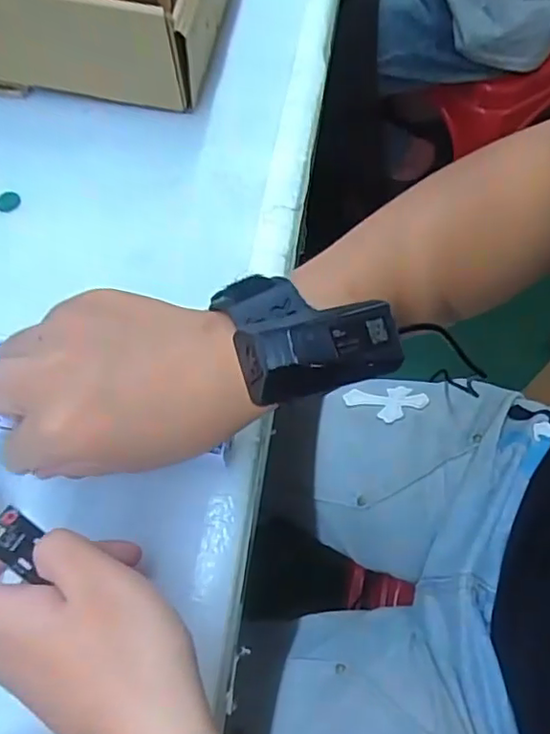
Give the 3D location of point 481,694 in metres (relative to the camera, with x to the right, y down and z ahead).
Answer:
(0.146, 0.232, 0.384)

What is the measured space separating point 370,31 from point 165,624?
93.3 centimetres

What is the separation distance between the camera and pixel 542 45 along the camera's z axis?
0.813 m

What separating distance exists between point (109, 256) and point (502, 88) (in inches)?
28.44

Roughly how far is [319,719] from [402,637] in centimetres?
9.9

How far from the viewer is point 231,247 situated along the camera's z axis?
15.73 inches

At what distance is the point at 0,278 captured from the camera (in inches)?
16.38

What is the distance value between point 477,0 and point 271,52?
1.519ft

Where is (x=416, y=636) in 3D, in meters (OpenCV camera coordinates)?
(0.118, 0.225, 0.458)

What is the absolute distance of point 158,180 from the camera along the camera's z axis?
1.395 ft

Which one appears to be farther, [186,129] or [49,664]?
[186,129]

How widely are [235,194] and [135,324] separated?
0.188m

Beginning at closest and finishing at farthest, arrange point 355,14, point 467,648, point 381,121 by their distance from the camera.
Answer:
point 467,648 < point 355,14 < point 381,121

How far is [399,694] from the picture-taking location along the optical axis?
16.03 inches

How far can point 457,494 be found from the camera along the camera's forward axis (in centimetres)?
45.9

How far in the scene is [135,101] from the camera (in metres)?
0.449

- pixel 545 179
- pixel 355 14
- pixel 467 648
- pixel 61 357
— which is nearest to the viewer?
pixel 61 357

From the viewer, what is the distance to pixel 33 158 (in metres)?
0.440

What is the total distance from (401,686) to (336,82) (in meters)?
0.898

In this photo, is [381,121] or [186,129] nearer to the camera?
[186,129]

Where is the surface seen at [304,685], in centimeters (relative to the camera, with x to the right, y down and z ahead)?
(2.3, 24.0, 41.8)

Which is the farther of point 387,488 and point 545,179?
point 387,488

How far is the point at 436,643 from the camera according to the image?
432 millimetres
